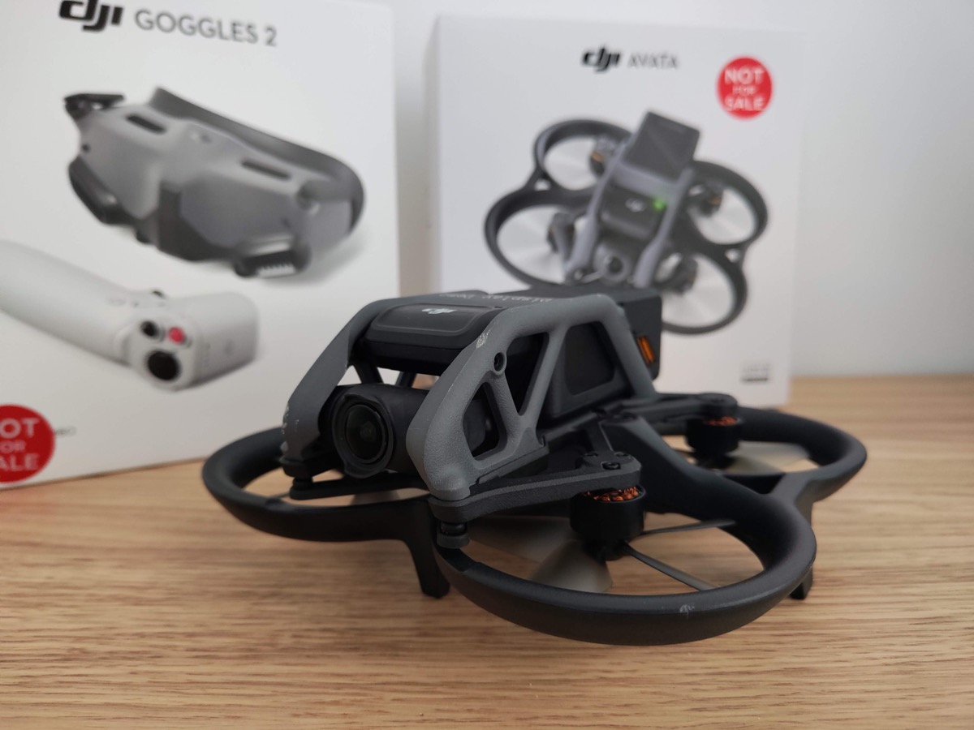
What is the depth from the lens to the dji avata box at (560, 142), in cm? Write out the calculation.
Edge pixels: (665, 26), (665, 391)
True size parallel to the image plane ≈ 22.7 cm
Apparent size = 391 − 26 = 365 px
Focal length ≈ 680 px
Distance from the camera = focal length × true size ÷ apparent size = 680 × 22.7 ÷ 365 = 42.3 cm
